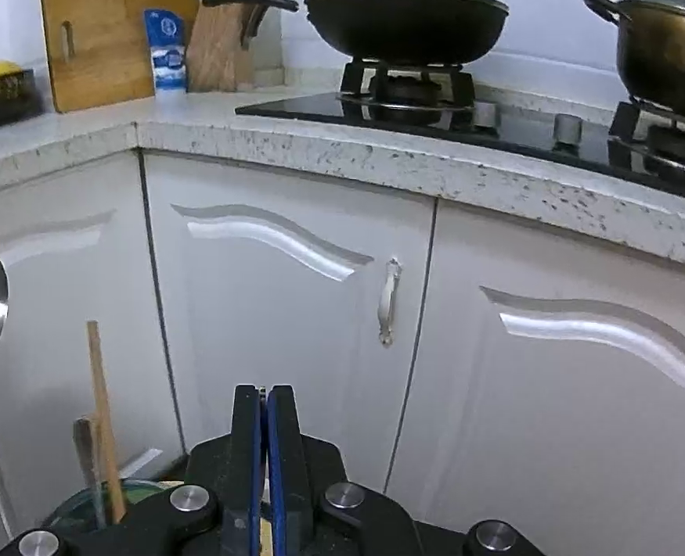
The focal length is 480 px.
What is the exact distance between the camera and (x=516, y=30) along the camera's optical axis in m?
0.842

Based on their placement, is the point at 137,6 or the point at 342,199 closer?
the point at 342,199

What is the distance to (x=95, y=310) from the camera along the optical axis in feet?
2.193

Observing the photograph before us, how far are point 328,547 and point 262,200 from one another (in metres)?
0.540

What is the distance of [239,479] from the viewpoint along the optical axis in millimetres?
83

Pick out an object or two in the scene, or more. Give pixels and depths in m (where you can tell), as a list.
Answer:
- speckled counter [326,153]: 0.491 m
- wooden chopstick [104,419]

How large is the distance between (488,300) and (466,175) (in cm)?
13.7

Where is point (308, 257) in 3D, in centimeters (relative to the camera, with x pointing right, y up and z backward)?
(-4.1, 2.5, -58.7)

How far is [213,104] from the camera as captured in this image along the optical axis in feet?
2.496

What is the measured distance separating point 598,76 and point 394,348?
0.694 m

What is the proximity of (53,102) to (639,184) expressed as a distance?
0.933 meters

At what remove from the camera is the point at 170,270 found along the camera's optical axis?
29.02 inches

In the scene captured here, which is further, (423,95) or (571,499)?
(423,95)

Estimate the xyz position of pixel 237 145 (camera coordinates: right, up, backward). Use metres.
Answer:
(-0.120, 0.157, -0.544)

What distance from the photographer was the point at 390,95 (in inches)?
27.67

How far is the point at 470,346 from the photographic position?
0.522m

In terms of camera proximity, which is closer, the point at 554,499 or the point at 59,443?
the point at 554,499

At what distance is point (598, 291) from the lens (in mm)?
424
